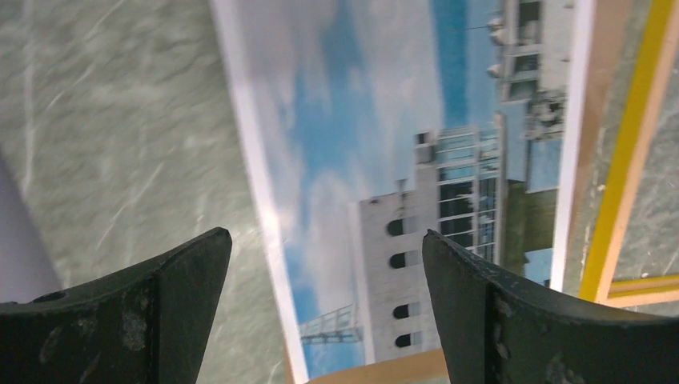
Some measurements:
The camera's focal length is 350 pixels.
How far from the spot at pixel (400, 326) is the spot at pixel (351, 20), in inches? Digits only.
11.4
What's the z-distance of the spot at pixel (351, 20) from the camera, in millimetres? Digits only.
257
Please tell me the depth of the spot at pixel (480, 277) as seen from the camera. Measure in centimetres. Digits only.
9.1
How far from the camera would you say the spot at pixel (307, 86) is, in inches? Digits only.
10.5
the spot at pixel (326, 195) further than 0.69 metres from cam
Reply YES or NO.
NO
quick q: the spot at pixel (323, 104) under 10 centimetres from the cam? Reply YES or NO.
NO
